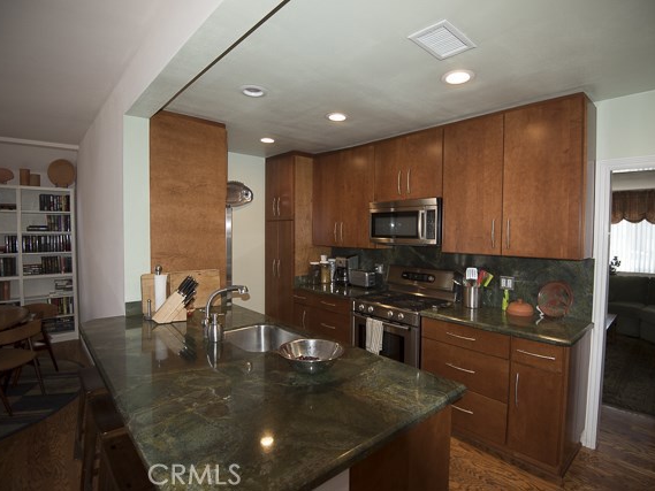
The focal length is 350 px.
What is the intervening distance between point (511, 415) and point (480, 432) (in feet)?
0.92

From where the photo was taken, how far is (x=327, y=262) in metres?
3.98

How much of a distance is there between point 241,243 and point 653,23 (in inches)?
148

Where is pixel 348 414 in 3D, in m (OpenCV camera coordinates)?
(0.07, 0.55, 1.15)

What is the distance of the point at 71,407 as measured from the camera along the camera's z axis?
3.01 m

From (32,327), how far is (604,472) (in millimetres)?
4317

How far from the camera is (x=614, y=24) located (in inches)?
58.2

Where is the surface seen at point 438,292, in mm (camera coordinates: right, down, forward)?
(999, 426, 3180)

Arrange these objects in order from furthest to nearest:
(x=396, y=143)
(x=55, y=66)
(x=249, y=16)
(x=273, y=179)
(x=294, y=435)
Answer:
(x=273, y=179) → (x=396, y=143) → (x=55, y=66) → (x=249, y=16) → (x=294, y=435)

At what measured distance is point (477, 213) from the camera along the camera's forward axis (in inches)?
106

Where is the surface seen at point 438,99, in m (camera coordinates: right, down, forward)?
(0.74, -0.98, 2.37)

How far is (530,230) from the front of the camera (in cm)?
239

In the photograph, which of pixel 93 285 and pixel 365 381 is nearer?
pixel 365 381

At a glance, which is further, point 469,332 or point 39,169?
point 39,169

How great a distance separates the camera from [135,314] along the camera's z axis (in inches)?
95.5

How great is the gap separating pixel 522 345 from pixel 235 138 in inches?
117

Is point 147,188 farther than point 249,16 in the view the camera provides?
Yes

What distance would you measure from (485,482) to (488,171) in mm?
2050

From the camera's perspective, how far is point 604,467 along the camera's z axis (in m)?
2.24

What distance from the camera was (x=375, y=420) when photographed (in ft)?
3.65

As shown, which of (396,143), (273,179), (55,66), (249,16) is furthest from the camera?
(273,179)

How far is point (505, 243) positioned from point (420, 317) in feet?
2.72

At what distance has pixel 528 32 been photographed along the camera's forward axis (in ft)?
5.09
